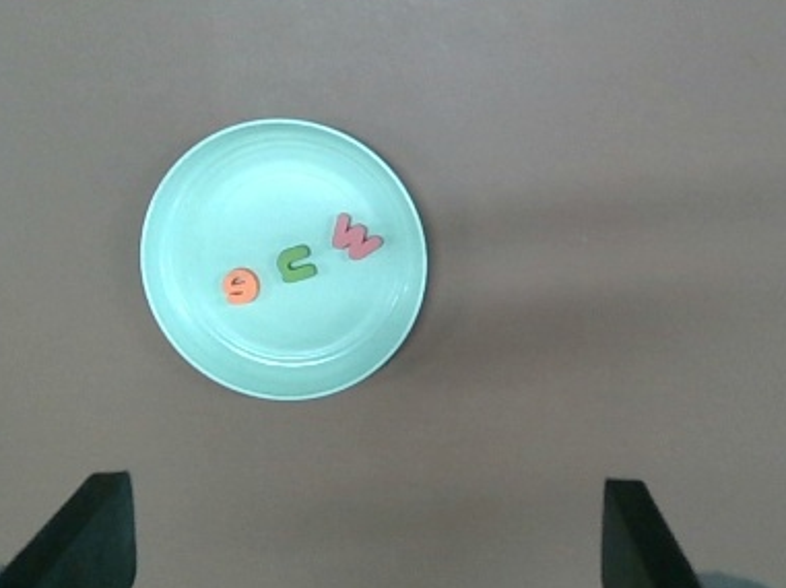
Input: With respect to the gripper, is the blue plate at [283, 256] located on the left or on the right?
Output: left
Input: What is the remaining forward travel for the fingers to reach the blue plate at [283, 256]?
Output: approximately 40.4cm
